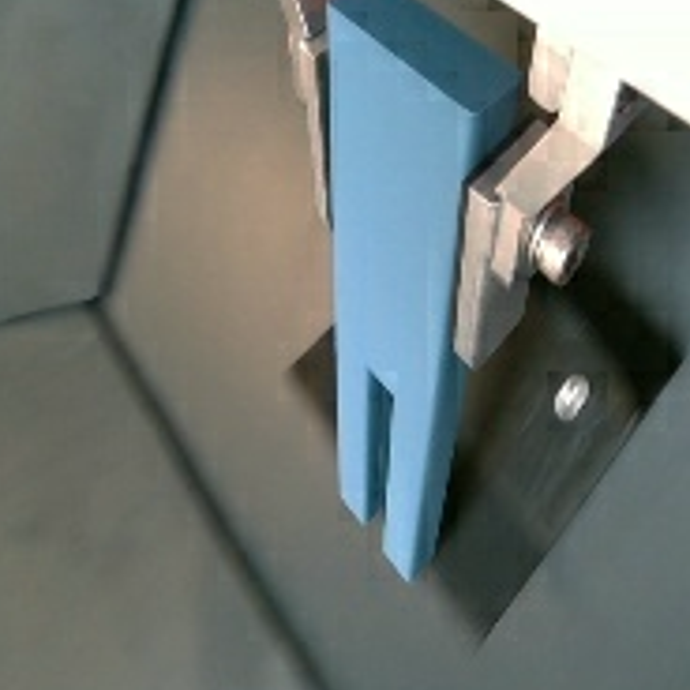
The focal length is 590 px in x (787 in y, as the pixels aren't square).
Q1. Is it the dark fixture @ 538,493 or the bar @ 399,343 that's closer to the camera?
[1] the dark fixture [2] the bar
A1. [2]

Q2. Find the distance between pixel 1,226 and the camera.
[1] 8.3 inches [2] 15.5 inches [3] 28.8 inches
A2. [2]

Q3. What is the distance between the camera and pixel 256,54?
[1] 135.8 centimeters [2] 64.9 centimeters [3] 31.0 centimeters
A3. [3]

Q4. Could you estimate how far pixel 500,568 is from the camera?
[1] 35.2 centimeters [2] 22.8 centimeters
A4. [2]

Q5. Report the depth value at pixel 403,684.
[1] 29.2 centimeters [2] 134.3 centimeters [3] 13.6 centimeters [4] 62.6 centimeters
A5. [1]

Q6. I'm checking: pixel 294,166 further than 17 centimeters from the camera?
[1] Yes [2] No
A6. [1]

